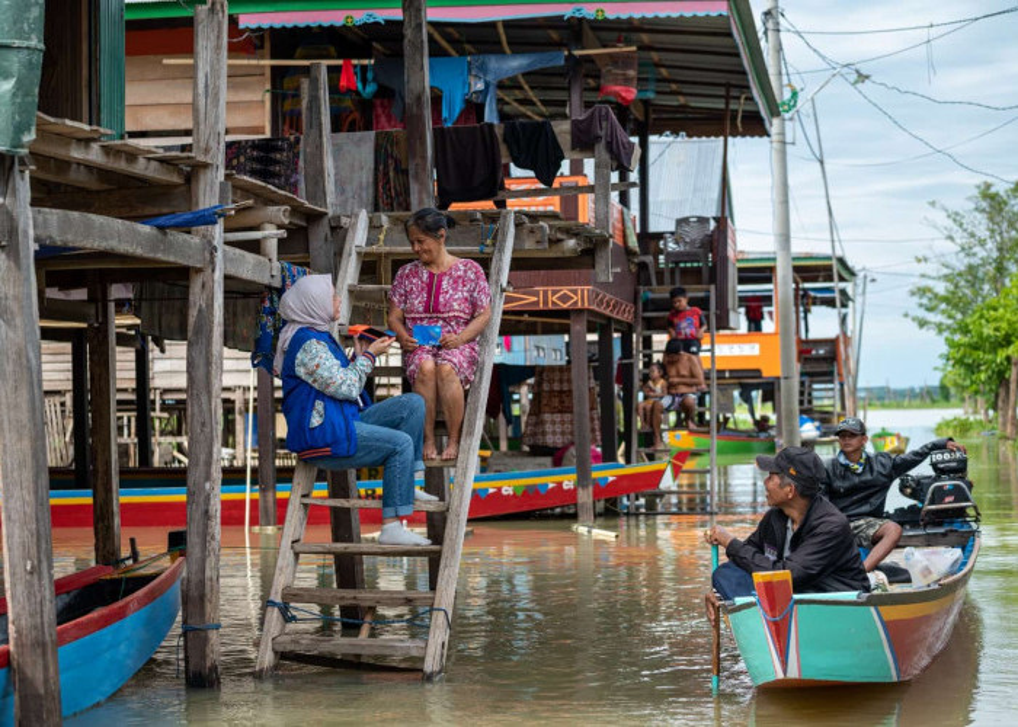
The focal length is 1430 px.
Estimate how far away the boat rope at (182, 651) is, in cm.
787.1
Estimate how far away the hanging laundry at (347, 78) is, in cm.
1603.1
